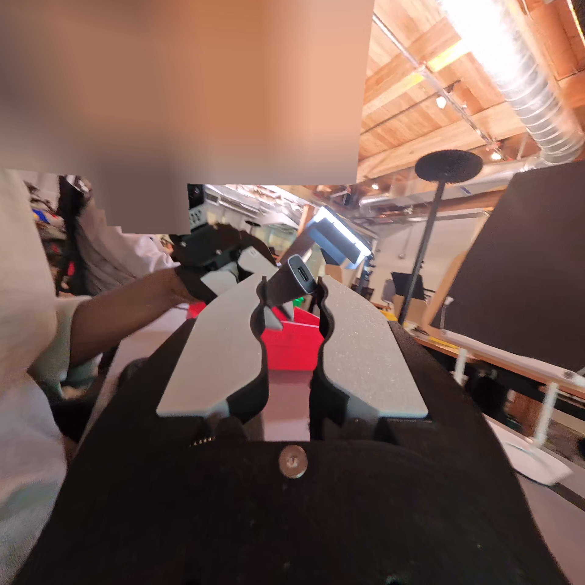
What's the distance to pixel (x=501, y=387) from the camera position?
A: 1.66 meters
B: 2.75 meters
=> A
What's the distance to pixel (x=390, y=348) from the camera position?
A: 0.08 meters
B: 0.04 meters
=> A
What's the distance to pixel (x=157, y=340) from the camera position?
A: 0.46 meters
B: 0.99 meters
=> A
